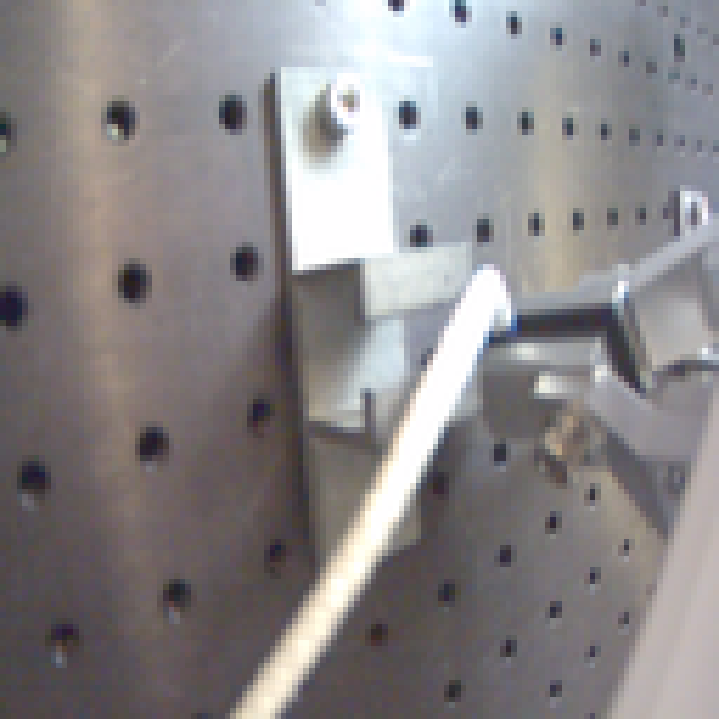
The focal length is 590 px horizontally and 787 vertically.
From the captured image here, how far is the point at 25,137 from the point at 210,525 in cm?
6.8

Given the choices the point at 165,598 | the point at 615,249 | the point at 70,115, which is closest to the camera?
the point at 70,115

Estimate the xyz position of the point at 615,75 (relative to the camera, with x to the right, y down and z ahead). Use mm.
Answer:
(98, -85, 208)

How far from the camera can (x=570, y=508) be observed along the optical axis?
0.192 meters

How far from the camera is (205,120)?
0.114 m

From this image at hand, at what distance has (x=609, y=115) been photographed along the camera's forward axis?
0.204 m

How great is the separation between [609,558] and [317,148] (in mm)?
162

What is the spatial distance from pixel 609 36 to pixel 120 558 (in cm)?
21.6

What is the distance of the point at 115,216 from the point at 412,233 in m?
0.079

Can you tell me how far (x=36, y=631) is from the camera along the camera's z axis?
96 mm

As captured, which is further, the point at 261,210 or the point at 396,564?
the point at 396,564

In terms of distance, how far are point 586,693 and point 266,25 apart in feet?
0.677

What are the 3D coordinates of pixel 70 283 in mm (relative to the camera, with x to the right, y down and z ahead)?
(-54, -11, 100)

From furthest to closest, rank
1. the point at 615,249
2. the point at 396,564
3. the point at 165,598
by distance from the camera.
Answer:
the point at 615,249, the point at 396,564, the point at 165,598

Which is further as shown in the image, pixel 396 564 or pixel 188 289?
pixel 396 564

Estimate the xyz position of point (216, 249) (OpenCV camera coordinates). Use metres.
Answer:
(-0.030, -0.017, 0.117)

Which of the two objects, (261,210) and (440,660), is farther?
(440,660)

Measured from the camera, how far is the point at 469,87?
0.521ft

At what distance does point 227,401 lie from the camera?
0.119 metres

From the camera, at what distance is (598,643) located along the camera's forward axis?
8.23 inches

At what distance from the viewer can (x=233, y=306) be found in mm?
120

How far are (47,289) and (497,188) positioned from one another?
4.78 inches

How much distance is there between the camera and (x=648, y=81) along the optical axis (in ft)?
0.742
